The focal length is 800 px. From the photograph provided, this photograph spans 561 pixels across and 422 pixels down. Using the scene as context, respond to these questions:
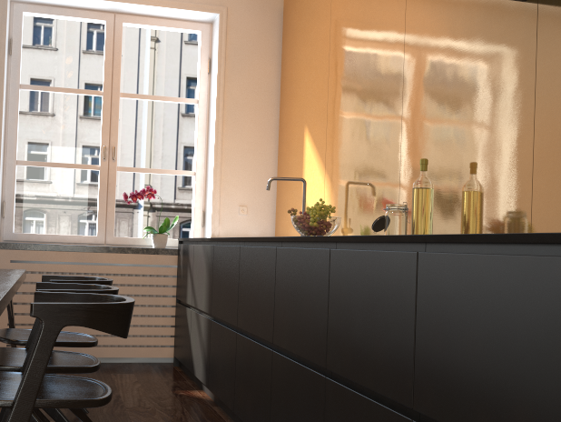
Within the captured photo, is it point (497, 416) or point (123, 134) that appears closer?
point (497, 416)

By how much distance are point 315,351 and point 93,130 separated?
5444 centimetres

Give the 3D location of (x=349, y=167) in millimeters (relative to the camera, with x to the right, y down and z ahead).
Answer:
(378, -234, 4396)

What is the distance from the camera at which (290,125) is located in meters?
5.56

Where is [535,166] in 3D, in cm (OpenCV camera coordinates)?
(85, -15, 271)

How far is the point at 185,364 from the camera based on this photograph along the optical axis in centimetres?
505

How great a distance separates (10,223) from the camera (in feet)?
18.1

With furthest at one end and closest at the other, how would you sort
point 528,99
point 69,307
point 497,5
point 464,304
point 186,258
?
point 186,258
point 497,5
point 528,99
point 69,307
point 464,304

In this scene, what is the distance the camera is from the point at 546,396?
141cm

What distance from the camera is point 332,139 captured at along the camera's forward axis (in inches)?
185

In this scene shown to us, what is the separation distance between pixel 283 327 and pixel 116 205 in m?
53.2

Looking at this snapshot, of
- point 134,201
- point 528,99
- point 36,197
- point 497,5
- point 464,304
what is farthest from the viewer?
point 36,197

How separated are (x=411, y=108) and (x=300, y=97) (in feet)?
5.76

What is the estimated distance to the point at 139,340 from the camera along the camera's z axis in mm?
5492

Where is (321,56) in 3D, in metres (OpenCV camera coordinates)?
(0.25, -0.94, 4.96)

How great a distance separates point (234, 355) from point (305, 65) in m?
2.26

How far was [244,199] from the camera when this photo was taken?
5744mm

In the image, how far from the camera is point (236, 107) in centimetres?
575

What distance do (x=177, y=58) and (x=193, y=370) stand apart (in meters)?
50.9

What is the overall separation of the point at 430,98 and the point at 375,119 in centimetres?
61

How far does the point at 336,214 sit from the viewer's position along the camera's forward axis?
15.0ft

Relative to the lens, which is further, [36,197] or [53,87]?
[36,197]

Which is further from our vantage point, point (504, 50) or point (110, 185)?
point (110, 185)
